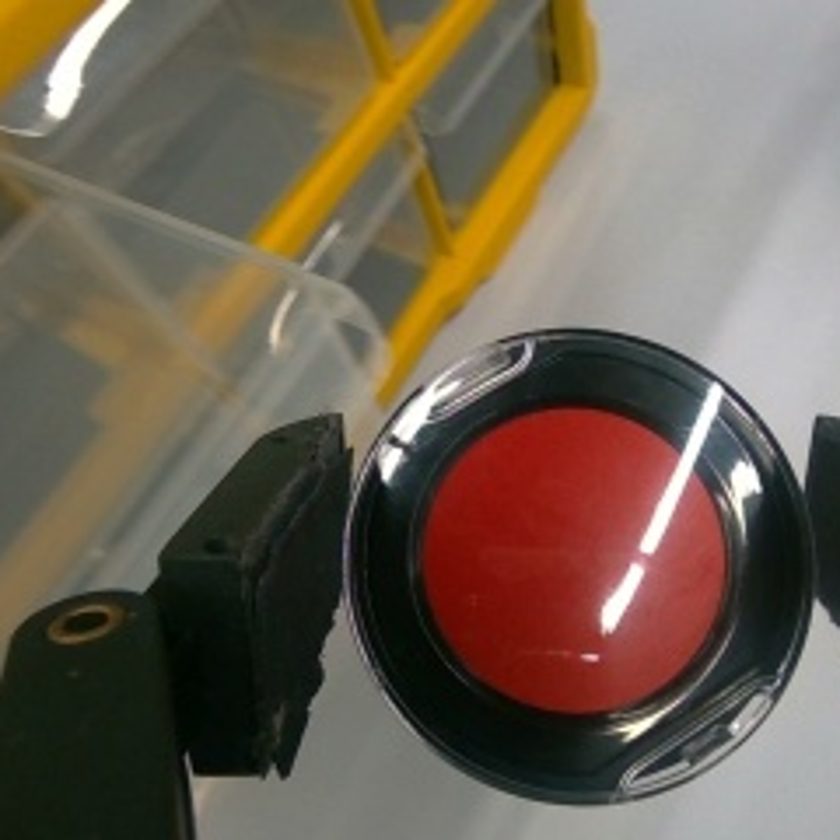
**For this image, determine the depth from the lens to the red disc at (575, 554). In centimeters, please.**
8 cm

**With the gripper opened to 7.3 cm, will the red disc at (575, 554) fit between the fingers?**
yes

